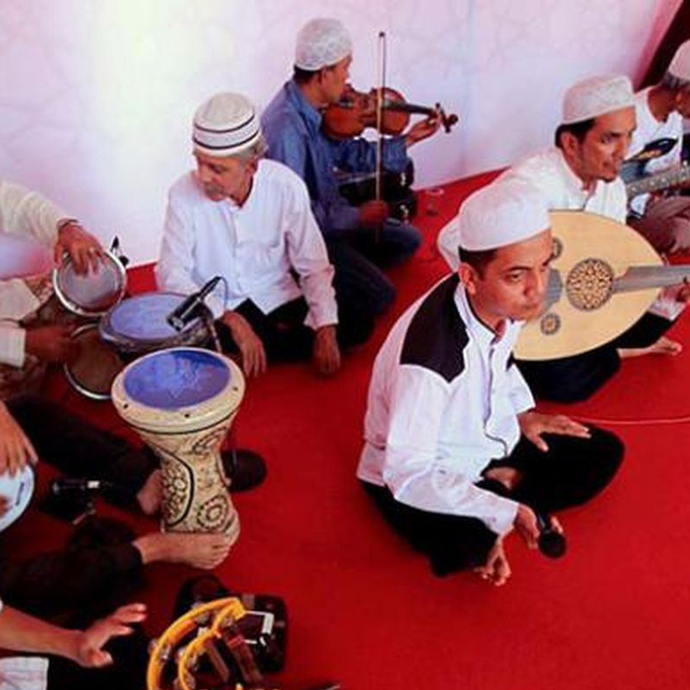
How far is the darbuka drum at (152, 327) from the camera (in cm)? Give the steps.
Edge pixels: (100, 336), (206, 322)
Physical size across the line of sight ≈ 32.5 cm
Size in the image = √((206 − 100)² + (336 − 322)²) = 107 px
Focal length ≈ 800 px
Depth = focal length × physical size / size in the image = 800 × 32.5 / 107 = 243.0 cm
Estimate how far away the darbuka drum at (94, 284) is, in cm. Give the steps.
Edge pixels: (51, 283), (127, 283)
Physical size across the line of sight ≈ 25.3 cm
Size in the image = 127 − 51 = 76 px
Depth = focal length × physical size / size in the image = 800 × 25.3 / 76 = 266.3 cm
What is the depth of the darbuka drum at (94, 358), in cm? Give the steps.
Edge pixels: (97, 324), (71, 386)
Physical size across the line of sight ≈ 22.7 cm
Size in the image = √((97 − 71)² + (386 − 324)²) = 67 px
Depth = focal length × physical size / size in the image = 800 × 22.7 / 67 = 271.0 cm
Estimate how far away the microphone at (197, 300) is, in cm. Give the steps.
Edge pixels: (171, 327), (221, 277)
Physical size across the line of sight ≈ 21.8 cm
Size in the image = √((221 − 171)² + (327 − 277)²) = 71 px
Depth = focal length × physical size / size in the image = 800 × 21.8 / 71 = 245.6 cm
